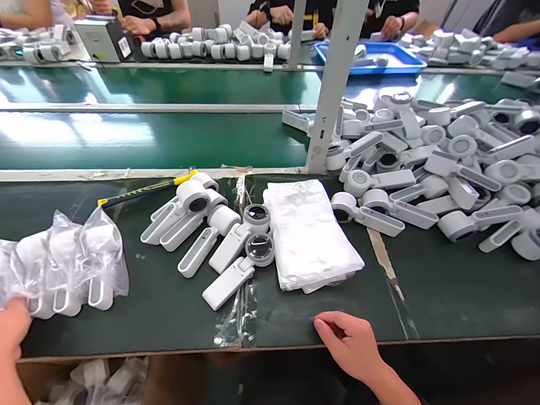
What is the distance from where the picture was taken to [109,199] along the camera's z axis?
560mm

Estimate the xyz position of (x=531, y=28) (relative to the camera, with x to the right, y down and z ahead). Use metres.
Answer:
(1.303, -0.865, 1.170)

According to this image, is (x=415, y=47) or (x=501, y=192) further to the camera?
(x=415, y=47)

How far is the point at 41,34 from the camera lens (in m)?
1.108

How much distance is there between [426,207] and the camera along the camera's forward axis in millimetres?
623

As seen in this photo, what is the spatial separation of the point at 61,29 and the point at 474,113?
5.727ft

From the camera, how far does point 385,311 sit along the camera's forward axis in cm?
46.5

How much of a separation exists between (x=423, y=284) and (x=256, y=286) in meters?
0.355

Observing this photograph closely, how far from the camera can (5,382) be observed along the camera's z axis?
1.020 ft

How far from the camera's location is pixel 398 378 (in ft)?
1.196

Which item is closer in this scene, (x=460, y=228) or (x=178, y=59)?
(x=460, y=228)

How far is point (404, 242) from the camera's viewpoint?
21.49 inches

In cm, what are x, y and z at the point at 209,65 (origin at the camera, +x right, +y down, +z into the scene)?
(-28.0, -62.9, 108.1)

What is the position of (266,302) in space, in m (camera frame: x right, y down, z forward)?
(-0.007, 0.192, 0.454)

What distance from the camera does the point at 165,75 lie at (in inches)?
69.20

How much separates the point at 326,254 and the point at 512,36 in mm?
1747

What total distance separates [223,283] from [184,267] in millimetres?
85

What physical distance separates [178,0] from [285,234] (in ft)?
5.071

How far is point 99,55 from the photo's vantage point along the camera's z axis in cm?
102.0

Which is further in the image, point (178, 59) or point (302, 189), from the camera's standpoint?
point (178, 59)

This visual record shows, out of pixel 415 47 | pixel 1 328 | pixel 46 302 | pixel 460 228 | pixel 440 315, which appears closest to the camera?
pixel 1 328

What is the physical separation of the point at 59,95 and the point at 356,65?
6.022ft

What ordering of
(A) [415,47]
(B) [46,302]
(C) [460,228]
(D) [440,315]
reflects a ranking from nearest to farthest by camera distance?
(B) [46,302] → (D) [440,315] → (C) [460,228] → (A) [415,47]
